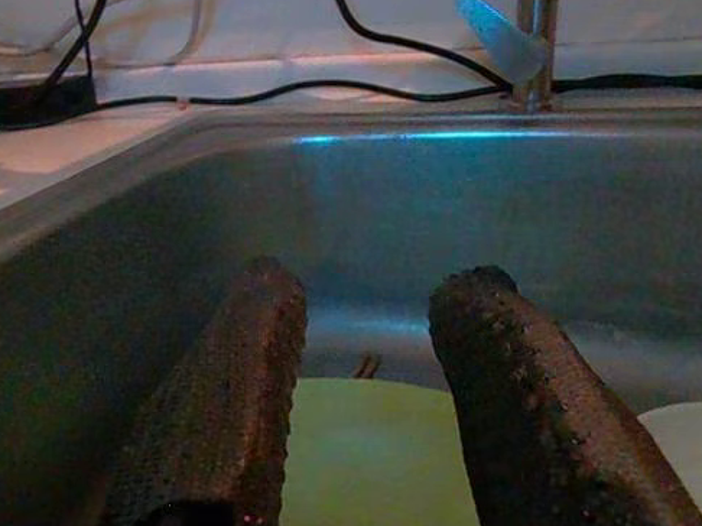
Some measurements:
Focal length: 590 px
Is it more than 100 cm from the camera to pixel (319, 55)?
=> no
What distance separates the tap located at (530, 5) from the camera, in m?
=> About 0.379 m from the camera.
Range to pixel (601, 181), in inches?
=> 14.7 in, roughly.
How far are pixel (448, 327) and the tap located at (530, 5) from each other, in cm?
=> 35.2 cm
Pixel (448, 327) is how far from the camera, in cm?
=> About 9.6 cm.
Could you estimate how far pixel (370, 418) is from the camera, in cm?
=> Somewhere near 35.9 cm.
